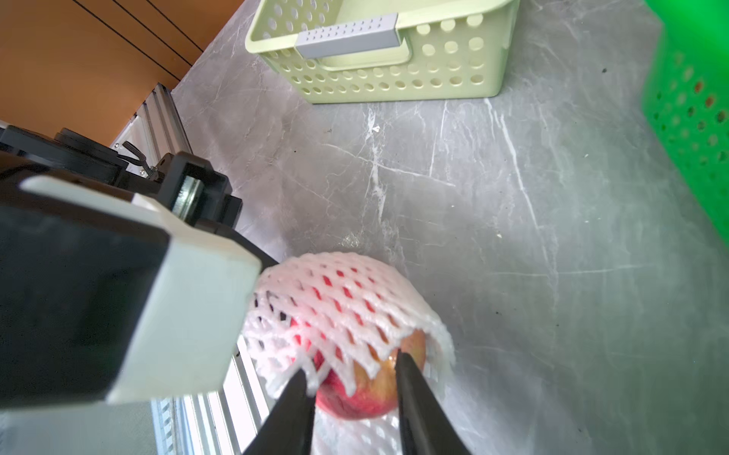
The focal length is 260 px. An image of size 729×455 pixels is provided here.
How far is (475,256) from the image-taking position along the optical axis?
0.569 feet

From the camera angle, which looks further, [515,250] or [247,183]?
[247,183]

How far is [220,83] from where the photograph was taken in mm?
393

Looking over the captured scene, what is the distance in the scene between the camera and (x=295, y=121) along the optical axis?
0.957ft

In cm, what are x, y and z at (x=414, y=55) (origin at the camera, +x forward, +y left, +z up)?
(17.8, -4.0, 10.9)

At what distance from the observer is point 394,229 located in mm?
204

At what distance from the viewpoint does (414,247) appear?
0.635ft

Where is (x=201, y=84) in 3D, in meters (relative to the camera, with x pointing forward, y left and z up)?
(0.419, 0.255, 0.210)

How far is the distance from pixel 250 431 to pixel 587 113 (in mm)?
336

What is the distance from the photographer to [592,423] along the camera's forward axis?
0.130 m

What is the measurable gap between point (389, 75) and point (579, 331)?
202 millimetres

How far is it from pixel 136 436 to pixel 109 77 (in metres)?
0.538

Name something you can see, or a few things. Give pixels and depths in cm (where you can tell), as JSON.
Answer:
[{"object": "half-bared apple", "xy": [366, 389]}, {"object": "bench", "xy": [473, 197], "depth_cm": 18.5}, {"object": "foam net", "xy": [339, 300]}]

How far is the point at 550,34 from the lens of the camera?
0.628ft

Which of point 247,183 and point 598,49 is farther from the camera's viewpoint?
point 247,183

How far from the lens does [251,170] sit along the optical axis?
30.2 cm

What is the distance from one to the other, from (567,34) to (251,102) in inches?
13.10

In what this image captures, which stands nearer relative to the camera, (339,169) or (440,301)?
(440,301)
